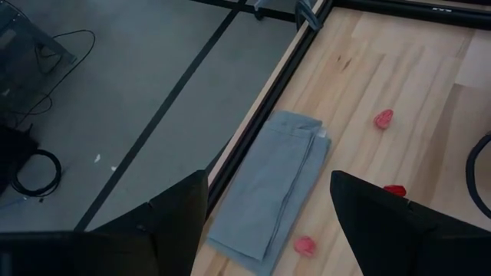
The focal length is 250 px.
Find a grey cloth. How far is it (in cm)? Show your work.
Position in the image: (273, 182)
Opposite edges: (235, 261), (304, 116)
Span in pixels = √((304 - 235)² + (261 - 116)²) = 161 px
Real span ≈ 25.0 cm
Distance from the camera = focal length × real span / span in pixels = 250 × 25.0 / 161 = 38.8 cm
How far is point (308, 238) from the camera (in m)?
0.35
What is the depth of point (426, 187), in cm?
34.7
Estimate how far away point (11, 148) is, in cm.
171.2
